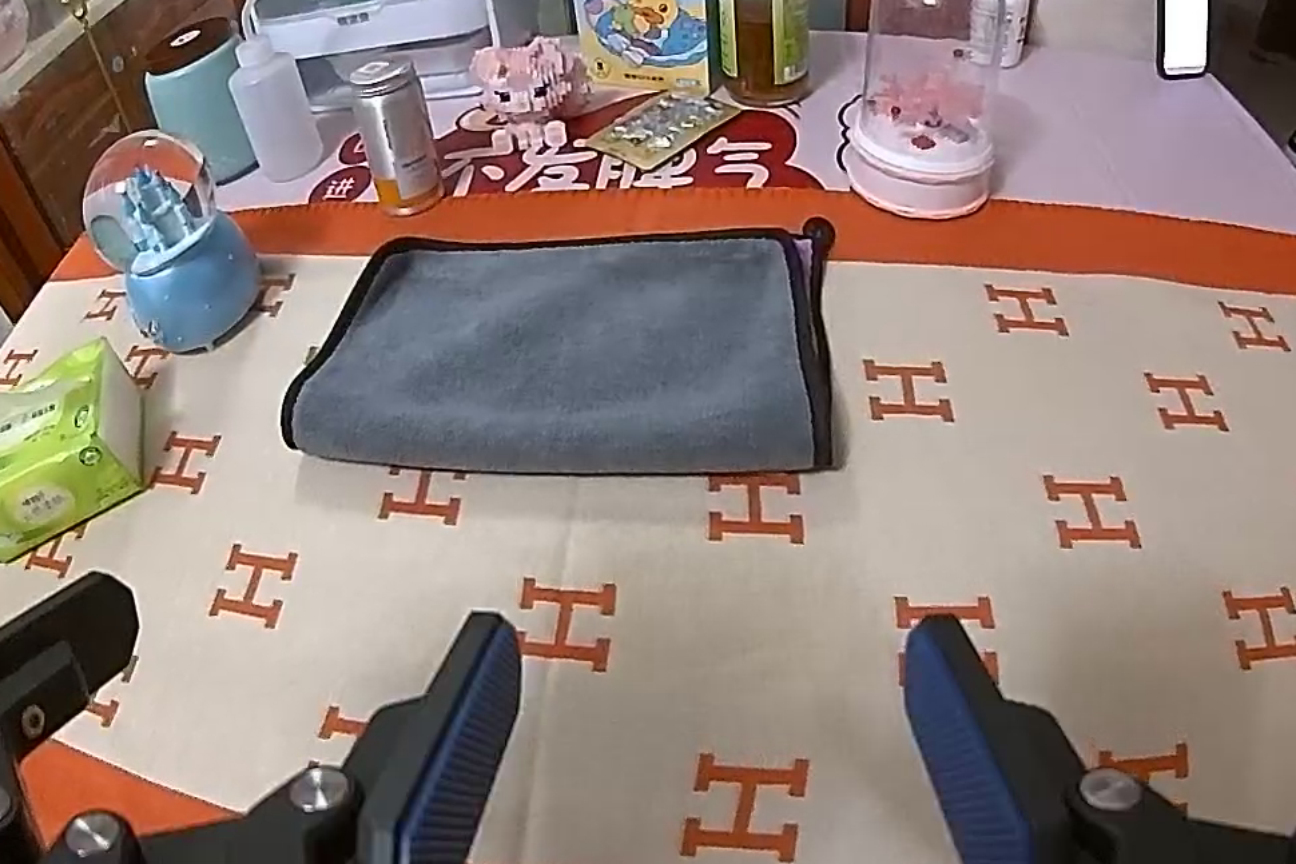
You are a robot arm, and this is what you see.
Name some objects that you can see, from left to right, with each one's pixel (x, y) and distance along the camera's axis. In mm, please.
glass dome: [151, 194], 426 mm
blue snow globe: [151, 211], 431 mm
teal cylindrical container: [189, 74], 551 mm
silver can: [389, 111], 511 mm
pink toy figurine: [531, 88], 587 mm
gray towel: [703, 353], 445 mm

